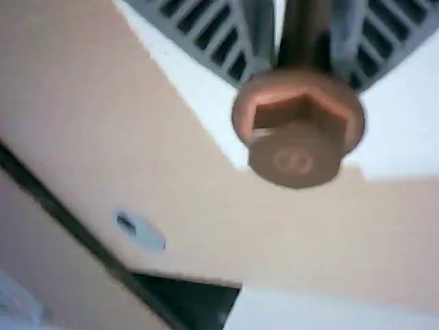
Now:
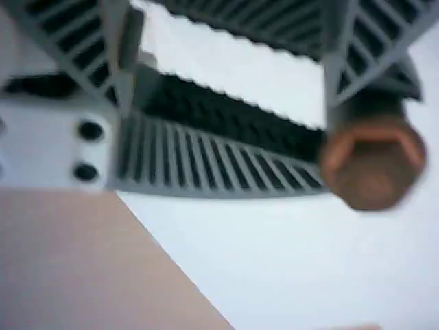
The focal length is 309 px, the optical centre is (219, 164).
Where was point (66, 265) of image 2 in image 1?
out of view
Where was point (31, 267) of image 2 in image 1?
out of view
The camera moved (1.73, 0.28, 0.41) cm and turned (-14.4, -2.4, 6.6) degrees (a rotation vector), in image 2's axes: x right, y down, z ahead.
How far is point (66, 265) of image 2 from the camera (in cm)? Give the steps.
Same point in image 1: out of view, so can't triangulate
Depth: about 22.0 cm
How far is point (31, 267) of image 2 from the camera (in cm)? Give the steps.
Same point in image 1: out of view, so can't triangulate
Depth: about 21.2 cm
